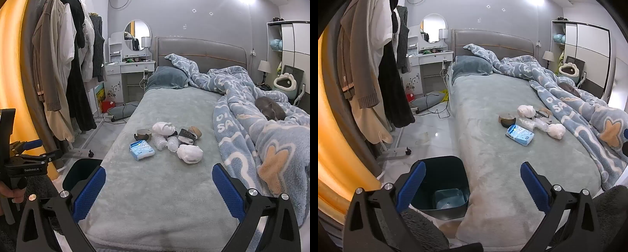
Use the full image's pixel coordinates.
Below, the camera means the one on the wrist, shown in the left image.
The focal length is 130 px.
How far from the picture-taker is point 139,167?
336 mm

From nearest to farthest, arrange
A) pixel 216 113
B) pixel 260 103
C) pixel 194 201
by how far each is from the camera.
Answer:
pixel 194 201
pixel 216 113
pixel 260 103

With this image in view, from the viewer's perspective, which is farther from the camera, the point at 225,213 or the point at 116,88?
the point at 116,88

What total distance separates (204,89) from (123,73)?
114.6 cm

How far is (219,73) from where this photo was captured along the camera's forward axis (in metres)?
1.47

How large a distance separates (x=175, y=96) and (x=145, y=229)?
2.739 feet

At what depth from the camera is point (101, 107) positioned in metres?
1.77

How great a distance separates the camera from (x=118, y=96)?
1.88 meters

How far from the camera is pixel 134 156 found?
14.26 inches

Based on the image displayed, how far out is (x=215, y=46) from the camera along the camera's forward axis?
157.7 cm

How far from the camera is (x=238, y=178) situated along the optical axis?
9.79 inches

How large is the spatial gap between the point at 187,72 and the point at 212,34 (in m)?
1.09

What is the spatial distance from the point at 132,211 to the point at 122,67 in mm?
1801

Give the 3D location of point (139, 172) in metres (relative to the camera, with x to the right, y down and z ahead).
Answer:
(-0.039, 0.118, 0.317)

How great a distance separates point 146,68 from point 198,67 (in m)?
0.74

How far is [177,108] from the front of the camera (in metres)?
0.70

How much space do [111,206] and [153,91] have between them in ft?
3.08

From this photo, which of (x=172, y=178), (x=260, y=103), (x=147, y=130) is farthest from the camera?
(x=260, y=103)

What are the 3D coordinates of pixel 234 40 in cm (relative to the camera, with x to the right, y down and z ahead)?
(129.9, -142.1, 154.8)

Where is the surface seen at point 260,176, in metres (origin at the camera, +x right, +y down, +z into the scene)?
(0.219, 0.104, 0.193)

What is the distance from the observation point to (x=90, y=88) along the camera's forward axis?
128.1cm

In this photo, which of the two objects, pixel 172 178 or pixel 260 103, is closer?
pixel 172 178

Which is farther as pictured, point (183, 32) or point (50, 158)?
point (183, 32)
